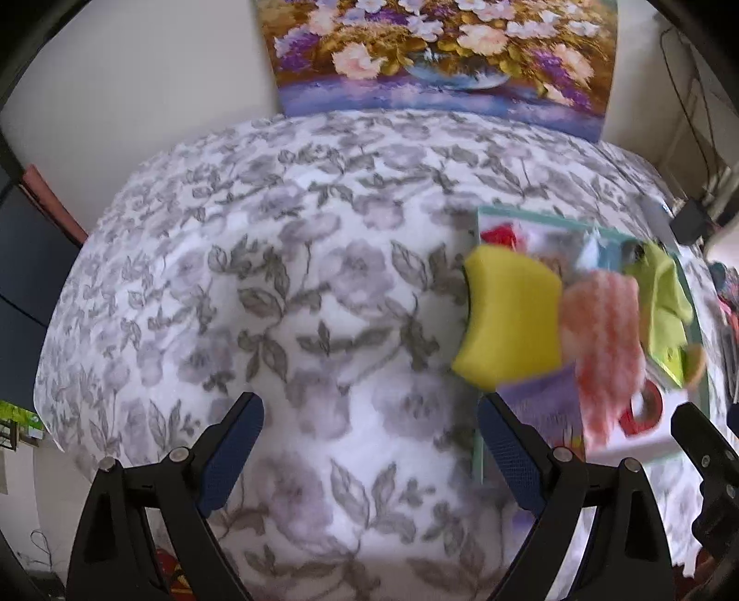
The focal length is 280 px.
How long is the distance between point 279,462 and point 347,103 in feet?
1.734

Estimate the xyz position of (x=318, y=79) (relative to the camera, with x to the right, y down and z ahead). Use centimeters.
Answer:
(-8.6, -41.1, 35.6)

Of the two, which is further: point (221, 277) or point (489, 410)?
point (221, 277)

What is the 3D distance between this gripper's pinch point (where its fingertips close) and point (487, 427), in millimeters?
57

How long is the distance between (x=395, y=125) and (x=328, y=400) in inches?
15.52

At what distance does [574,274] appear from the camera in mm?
176

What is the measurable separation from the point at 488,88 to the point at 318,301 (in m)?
0.438

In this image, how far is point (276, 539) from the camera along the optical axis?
0.550 feet

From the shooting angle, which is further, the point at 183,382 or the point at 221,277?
the point at 221,277

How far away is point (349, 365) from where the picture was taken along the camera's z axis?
0.223 meters

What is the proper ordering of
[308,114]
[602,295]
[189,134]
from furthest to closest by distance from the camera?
[189,134] → [308,114] → [602,295]

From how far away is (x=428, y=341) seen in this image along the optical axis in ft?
0.734

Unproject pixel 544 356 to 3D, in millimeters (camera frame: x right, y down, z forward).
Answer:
(110, 24, 152)

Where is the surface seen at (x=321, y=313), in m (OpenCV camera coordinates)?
(-0.041, -0.004, 0.245)

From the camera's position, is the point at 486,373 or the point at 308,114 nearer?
the point at 486,373

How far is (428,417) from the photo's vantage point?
0.199 m

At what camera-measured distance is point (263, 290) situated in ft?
0.865

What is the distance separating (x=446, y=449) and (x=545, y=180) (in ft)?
1.117

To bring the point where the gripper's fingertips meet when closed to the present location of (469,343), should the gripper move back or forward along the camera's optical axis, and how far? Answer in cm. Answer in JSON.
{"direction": "forward", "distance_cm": 2.6}

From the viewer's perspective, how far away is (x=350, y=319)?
0.239 meters

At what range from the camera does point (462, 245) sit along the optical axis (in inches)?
10.11

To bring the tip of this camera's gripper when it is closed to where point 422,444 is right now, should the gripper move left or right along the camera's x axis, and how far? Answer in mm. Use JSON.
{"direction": "right", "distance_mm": 40}

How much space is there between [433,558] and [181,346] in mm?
303

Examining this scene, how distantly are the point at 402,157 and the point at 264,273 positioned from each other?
22.5 centimetres

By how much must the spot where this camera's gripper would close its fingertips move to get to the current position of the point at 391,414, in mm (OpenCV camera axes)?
(17, 37, 73)

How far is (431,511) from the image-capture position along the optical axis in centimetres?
16.8

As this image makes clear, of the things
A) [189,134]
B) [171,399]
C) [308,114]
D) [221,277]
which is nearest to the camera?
[171,399]
